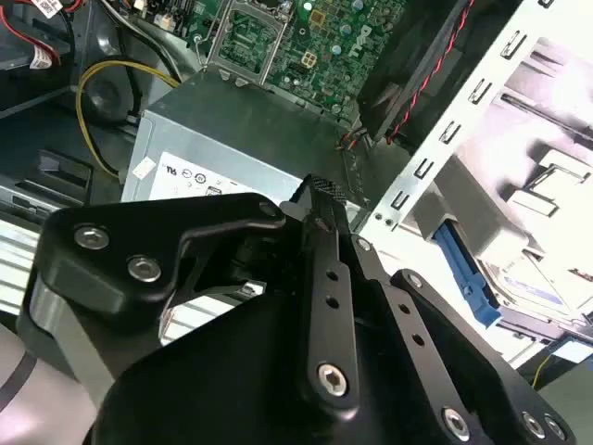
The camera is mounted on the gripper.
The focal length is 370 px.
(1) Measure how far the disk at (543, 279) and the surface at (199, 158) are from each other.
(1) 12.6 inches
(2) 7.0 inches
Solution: (1)
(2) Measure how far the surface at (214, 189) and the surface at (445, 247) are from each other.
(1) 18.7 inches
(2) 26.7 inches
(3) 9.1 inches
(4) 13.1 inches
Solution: (3)
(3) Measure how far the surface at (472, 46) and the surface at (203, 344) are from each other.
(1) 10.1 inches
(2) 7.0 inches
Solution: (2)
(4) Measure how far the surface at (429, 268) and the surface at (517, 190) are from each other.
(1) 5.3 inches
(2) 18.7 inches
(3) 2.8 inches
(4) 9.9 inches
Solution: (1)
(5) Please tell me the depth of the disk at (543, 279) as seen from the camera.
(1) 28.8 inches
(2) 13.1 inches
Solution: (2)
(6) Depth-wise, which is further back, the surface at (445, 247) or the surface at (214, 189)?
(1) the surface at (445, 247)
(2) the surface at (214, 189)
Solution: (1)
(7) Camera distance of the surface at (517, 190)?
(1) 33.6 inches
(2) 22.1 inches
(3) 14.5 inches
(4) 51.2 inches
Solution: (3)
